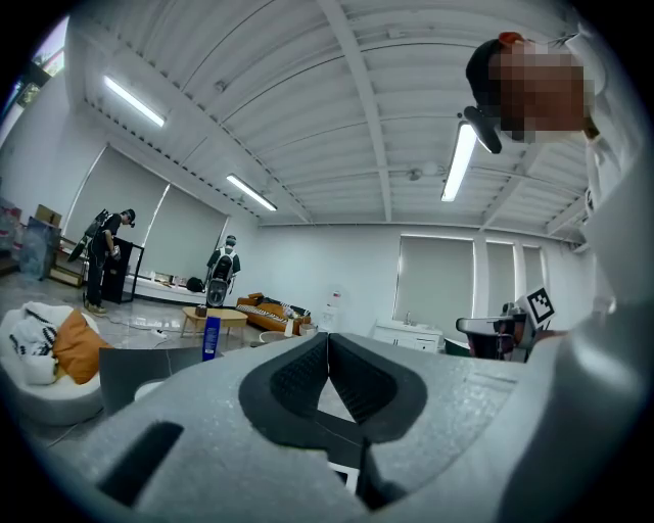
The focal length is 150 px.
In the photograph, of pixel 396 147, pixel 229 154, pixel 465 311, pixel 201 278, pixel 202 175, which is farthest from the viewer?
pixel 201 278

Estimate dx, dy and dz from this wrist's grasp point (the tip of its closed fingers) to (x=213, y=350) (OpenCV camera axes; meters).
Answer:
(-0.463, 0.316, 0.364)

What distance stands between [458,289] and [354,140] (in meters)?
3.085

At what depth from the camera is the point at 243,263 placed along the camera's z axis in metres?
4.391

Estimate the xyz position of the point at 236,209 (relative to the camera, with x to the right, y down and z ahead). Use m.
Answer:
(-2.593, -1.373, 3.918)

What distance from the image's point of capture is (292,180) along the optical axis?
8.533 ft

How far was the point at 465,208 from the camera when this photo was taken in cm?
221.3

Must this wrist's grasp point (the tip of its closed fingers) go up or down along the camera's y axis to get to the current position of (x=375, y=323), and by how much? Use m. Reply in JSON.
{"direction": "down", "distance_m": 1.200}

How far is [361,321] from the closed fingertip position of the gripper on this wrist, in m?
3.063

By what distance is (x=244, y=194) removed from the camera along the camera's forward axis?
10.972ft

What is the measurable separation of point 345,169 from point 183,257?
13.440 feet

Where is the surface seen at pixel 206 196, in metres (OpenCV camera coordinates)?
(-3.003, -1.531, 3.114)

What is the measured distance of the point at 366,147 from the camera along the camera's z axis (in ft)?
5.564

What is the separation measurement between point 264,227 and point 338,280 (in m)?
2.998

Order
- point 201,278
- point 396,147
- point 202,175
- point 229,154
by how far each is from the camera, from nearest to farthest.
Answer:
1. point 396,147
2. point 229,154
3. point 202,175
4. point 201,278

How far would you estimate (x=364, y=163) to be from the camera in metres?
1.966

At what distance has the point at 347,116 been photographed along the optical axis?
133.7 centimetres

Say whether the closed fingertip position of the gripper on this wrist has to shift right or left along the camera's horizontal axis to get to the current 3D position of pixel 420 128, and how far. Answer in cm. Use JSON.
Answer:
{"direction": "right", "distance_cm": 100.6}

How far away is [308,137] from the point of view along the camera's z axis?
1.686m

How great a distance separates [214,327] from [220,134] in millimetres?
2533

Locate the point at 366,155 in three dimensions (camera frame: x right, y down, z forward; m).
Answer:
(0.517, -1.378, 1.822)

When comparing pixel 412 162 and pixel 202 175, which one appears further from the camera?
pixel 202 175

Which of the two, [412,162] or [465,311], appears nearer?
[412,162]

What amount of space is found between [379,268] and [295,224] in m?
2.369

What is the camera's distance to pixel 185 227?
2.880m

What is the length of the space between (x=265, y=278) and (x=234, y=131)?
3.386 metres

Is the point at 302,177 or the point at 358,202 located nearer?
the point at 302,177
